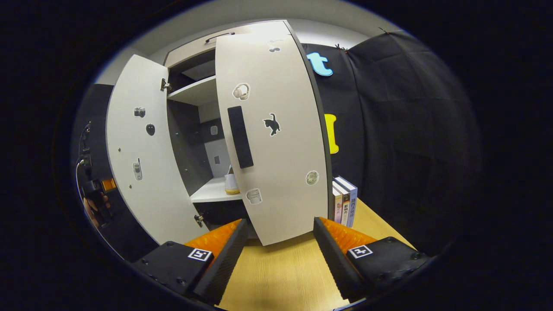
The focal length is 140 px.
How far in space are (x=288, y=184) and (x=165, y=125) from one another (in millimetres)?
484

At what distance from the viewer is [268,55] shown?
31.2cm

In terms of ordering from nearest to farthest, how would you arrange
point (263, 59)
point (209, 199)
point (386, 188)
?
point (263, 59), point (209, 199), point (386, 188)

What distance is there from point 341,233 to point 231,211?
2.289ft

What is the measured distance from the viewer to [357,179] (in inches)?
40.82

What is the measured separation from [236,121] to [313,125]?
212 millimetres

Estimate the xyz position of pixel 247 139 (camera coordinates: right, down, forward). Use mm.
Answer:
(-72, -54, 329)

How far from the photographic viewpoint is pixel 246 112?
0.344 metres

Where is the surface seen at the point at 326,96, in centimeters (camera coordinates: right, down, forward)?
(35.5, -50.2, 84.6)

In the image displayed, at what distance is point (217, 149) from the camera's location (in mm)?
691

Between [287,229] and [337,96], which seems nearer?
[287,229]

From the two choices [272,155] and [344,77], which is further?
[344,77]

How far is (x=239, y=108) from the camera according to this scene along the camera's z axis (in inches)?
12.58

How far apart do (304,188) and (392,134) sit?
0.832 m

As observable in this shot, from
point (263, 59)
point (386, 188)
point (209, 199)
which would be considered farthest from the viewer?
point (386, 188)

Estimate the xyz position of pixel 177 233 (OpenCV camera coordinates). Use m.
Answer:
(-0.316, 0.267, 0.289)

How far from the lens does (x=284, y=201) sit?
0.409 m

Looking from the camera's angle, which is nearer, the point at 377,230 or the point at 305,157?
the point at 305,157

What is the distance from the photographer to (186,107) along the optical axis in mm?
512

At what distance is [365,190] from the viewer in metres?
1.037

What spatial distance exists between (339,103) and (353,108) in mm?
137

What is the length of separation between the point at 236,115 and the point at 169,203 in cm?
36.6

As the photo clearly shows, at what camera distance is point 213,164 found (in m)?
0.705
